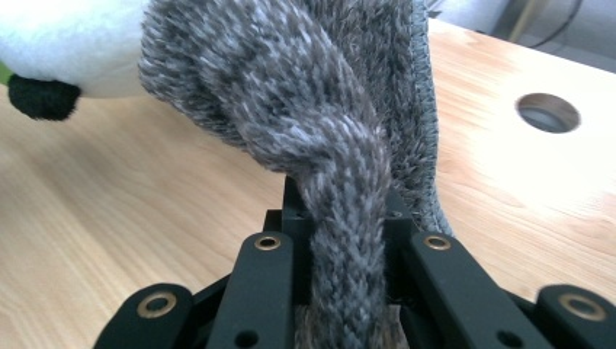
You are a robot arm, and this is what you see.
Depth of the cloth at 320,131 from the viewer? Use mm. It's roughly 74 mm from the lens.
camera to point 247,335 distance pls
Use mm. Point 247,335 sits about 50 mm away.
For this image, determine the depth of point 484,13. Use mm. 1403 mm.
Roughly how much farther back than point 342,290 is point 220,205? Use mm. Depth difference is 166 mm.
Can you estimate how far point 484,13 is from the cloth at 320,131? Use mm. It's about 1706 mm.
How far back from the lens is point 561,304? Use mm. About 57 mm.
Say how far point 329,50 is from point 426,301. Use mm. That's roughly 58 mm.
